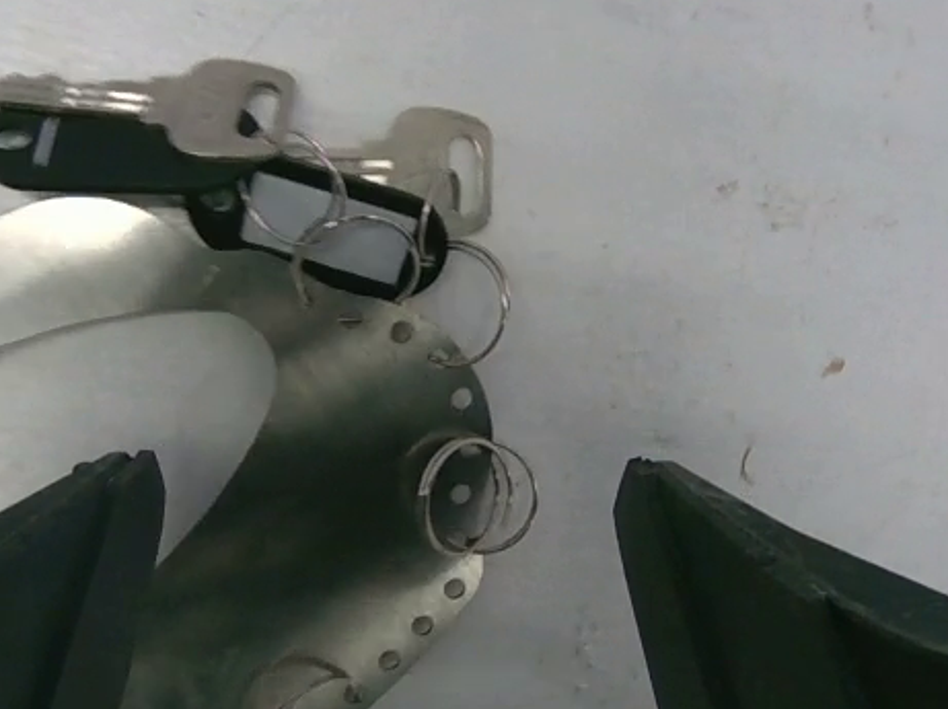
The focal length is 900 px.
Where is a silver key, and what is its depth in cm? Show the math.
Position in the image: (196, 101)
Endpoints: (42, 109), (290, 109)
Size in pixels = 290 - 42 = 248 px
Physical size ≈ 4.4 cm
Depth = focal length * physical size / size in pixels = 900 * 4.4 / 248 = 16.0 cm
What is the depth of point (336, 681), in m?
0.178
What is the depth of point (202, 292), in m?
0.167
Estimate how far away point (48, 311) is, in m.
0.162
